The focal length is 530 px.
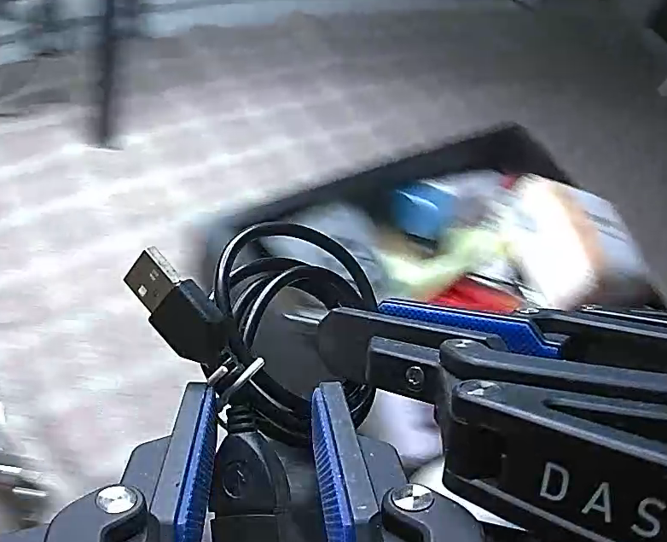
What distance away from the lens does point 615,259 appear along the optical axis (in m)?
0.330

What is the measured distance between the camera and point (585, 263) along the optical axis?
0.309 m

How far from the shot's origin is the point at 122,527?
0.067 m

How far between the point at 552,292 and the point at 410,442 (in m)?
0.129

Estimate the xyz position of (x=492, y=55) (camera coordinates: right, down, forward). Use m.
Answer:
(0.215, -0.277, 0.627)

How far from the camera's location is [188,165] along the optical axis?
34.8 cm

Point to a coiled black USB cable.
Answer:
(268, 289)

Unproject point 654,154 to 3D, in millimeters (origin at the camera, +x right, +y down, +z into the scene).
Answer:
(495, -169, 680)

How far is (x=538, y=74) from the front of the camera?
651mm

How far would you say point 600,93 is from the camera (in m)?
0.718

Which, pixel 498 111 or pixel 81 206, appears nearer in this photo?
pixel 81 206

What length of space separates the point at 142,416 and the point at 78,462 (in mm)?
42

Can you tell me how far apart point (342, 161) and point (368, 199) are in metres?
0.069

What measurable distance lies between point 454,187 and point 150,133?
0.224 meters

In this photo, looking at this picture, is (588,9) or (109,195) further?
(588,9)

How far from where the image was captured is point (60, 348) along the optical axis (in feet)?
0.816

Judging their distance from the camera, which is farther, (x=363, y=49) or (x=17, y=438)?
(x=363, y=49)

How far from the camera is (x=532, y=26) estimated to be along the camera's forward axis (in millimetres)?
766
